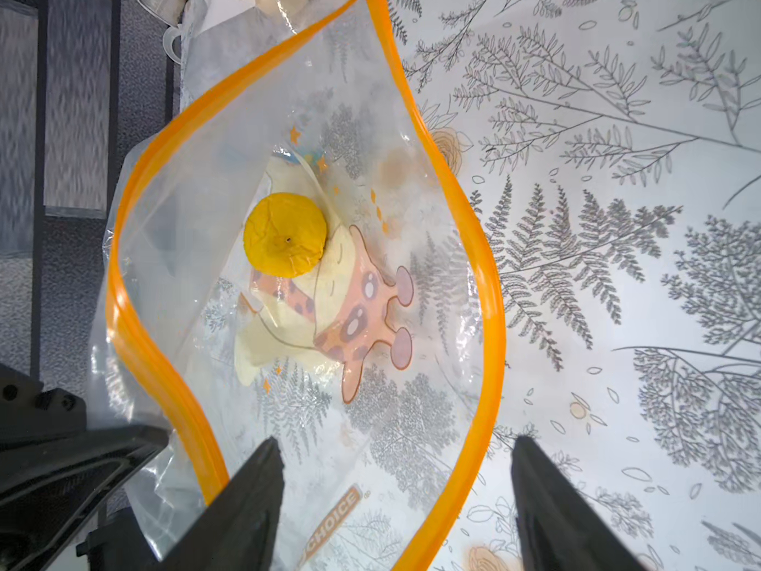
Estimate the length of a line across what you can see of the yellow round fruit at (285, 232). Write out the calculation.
Actual span ≈ 6.8 cm
Opposite edges: (278, 277), (293, 193)
Apparent span = √((293 - 278)² + (277 - 193)²) = 85 px
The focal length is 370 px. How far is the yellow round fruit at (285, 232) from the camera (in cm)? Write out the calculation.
Distance = focal length · actual span / apparent span = 370 · 6.8 / 85 = 29.6 cm
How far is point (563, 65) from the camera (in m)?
0.19
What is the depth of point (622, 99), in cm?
17.3
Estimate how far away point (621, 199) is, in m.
0.17
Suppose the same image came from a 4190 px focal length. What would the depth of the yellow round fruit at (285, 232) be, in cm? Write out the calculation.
Distance = focal length · actual span / apparent span = 4190 · 6.8 / 85 = 335.2 cm
